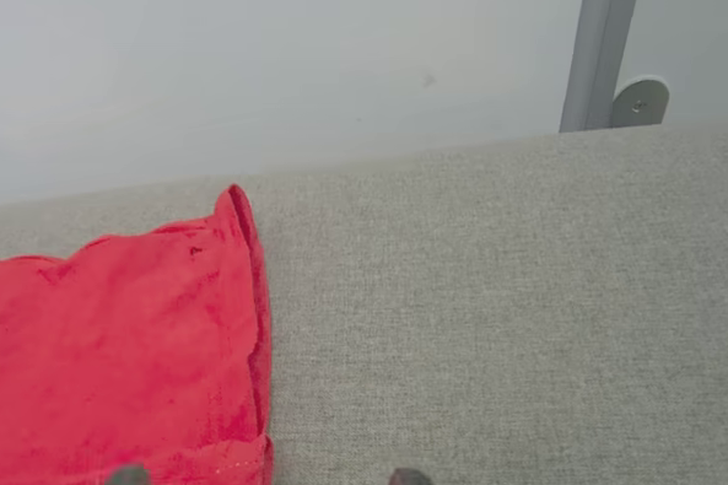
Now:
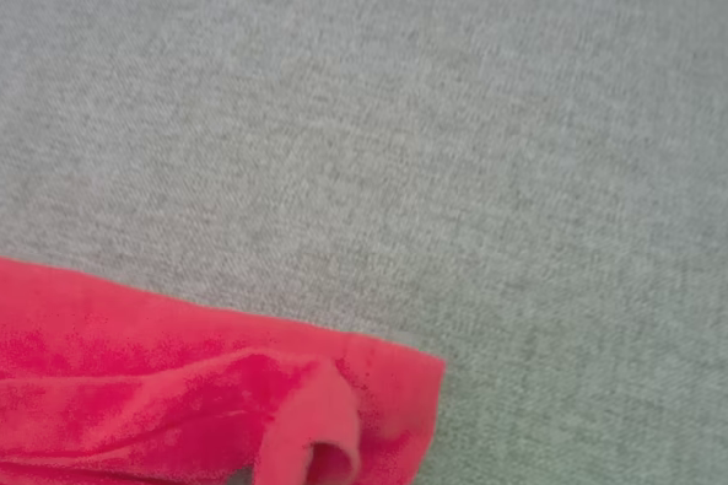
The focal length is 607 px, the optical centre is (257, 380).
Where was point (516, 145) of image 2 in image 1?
[327, 376]
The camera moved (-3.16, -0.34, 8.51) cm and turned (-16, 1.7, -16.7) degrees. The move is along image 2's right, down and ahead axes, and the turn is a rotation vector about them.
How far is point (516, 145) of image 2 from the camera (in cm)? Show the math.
In image 1: (327, 376)
Lens distortion: small
With the camera's turn undone = (327, 376) rotated by (16, -1.7, 16.7) degrees = (335, 223)
Parallax in x = 335 − 516 = -181 px
Pixels from centre = 335 − 257 = 78 px
Depth = (focal length × move right − pixels from centre × move ahead) / parallax = (607 × (-3.16) − 78 × 8.51) / (-181) = (-1918.12 − 663.78) / (-181) = -2581.9 / (-181) = 14.3 cm
